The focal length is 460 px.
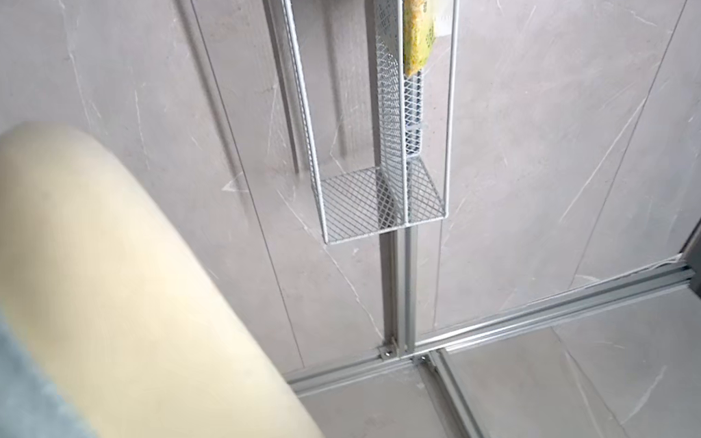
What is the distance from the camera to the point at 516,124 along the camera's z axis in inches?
25.14

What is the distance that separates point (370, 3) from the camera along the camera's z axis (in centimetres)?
48.6

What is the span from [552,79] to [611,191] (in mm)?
252

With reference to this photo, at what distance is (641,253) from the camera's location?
91.5 cm

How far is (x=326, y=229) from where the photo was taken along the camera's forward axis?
48.0 centimetres

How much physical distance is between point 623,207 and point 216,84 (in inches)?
25.66

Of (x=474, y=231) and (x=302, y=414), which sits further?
(x=474, y=231)

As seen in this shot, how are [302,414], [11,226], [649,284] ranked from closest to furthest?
[11,226] → [302,414] → [649,284]

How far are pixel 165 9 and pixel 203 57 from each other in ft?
0.18

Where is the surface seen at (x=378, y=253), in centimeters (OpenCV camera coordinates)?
(3.5, 5.1, 71.1)

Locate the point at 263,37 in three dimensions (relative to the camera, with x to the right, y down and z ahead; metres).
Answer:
(-0.089, -0.165, 0.463)

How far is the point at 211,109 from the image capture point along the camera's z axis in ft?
1.60

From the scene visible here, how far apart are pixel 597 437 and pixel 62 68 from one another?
0.88 meters

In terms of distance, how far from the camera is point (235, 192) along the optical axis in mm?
561

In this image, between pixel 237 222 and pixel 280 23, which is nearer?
pixel 280 23

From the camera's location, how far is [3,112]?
403mm

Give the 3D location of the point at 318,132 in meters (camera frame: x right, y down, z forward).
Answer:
(-0.042, -0.092, 0.551)

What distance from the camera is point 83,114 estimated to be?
1.435 feet

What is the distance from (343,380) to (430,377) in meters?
0.16

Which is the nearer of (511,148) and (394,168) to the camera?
(394,168)

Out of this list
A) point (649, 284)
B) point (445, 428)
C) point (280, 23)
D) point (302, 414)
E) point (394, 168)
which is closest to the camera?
point (302, 414)

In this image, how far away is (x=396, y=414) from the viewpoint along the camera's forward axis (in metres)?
0.83

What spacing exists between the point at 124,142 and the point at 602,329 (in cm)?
85.2
